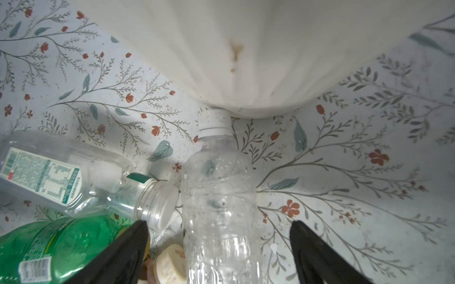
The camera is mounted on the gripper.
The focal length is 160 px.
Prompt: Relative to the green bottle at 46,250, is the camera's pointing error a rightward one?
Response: yes

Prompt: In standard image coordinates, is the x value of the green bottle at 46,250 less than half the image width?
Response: yes

